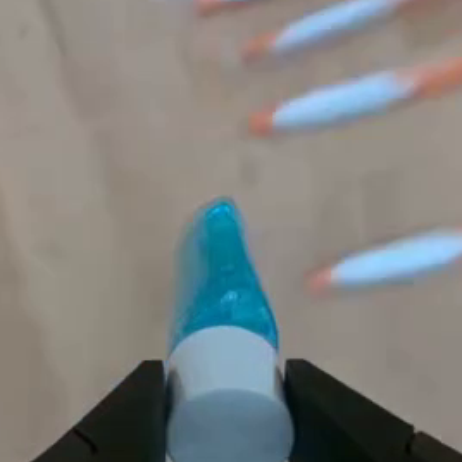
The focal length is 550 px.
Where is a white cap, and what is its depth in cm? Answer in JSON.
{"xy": [231, 437], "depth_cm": 9.2}
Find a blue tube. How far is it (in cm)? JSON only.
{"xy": [221, 295], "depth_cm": 11.8}
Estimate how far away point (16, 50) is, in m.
0.245
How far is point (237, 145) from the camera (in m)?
0.241
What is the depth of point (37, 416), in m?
0.246
